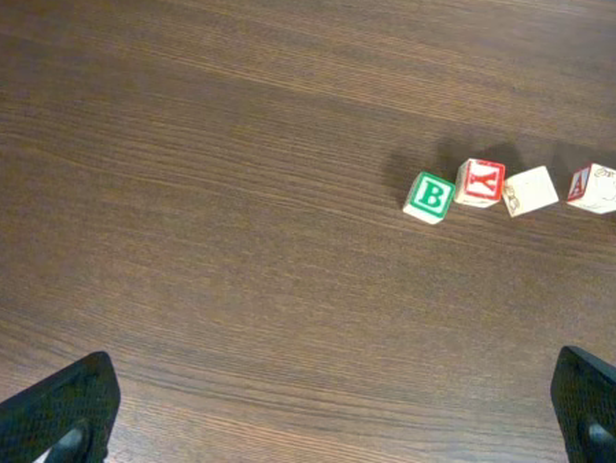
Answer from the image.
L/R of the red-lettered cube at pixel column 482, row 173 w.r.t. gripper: right
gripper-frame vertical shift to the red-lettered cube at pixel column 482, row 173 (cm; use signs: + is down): 5
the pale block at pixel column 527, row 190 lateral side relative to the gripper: right
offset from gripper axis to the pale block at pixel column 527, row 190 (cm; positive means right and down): 15, 6
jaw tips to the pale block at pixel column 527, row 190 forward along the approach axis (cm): 25
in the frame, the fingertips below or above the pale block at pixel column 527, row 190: below
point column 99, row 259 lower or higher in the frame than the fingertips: higher
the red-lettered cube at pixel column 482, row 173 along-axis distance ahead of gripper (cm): 26
